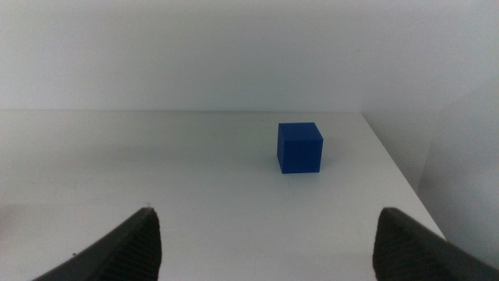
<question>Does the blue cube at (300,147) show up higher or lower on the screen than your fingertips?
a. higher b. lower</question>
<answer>a.</answer>
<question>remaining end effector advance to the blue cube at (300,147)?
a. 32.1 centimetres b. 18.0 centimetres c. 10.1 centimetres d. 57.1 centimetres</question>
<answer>a.</answer>
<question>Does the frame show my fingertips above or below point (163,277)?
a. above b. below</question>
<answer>a.</answer>
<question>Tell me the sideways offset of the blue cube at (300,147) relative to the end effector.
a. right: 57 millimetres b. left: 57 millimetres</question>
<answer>a.</answer>
